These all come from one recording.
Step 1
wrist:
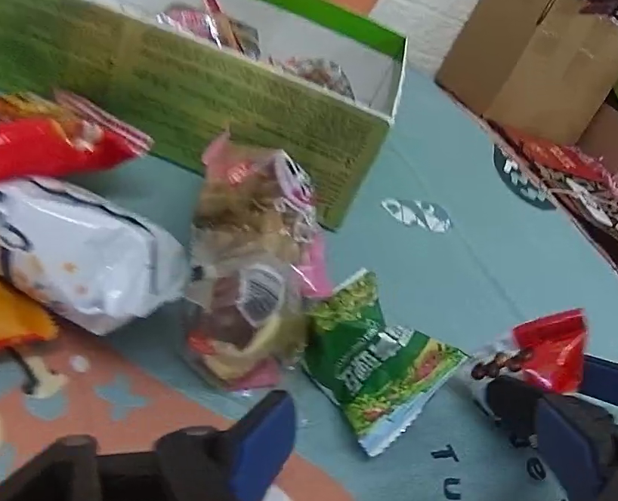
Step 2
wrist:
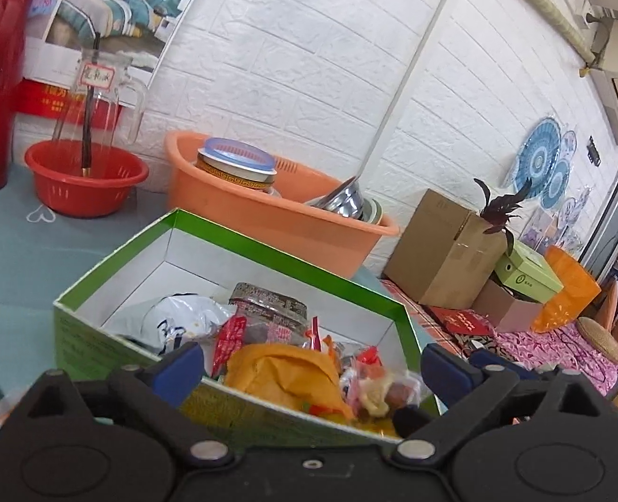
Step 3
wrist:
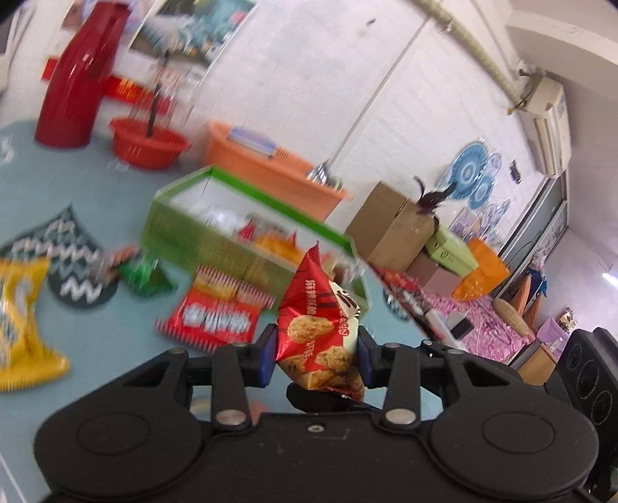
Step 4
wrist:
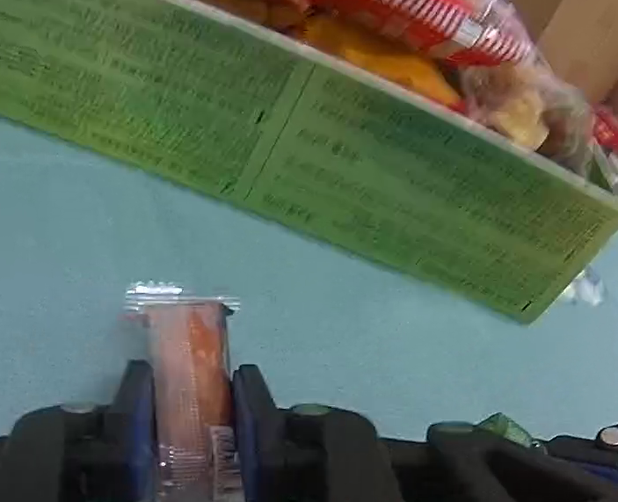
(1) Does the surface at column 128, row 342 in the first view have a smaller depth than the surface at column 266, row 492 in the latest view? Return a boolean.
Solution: False
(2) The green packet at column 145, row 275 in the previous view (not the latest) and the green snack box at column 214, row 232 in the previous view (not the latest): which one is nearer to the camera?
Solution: The green packet.
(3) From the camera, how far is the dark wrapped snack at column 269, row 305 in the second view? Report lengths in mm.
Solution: 333 mm.
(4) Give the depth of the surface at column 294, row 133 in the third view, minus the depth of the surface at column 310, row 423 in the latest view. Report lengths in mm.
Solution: 599 mm.
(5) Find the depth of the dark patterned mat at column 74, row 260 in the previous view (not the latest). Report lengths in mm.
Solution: 210 mm.
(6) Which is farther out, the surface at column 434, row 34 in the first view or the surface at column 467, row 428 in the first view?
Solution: The surface at column 434, row 34 in the first view.
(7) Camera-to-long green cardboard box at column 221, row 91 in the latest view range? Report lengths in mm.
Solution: 207 mm.
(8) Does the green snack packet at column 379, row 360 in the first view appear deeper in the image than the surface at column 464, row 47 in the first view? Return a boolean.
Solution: False
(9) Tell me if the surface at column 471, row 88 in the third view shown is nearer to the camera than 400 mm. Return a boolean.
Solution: False
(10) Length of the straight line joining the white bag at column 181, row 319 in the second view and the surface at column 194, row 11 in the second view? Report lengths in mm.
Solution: 462 mm.
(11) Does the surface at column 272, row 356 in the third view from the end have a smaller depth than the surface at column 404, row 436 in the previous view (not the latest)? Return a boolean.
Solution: False
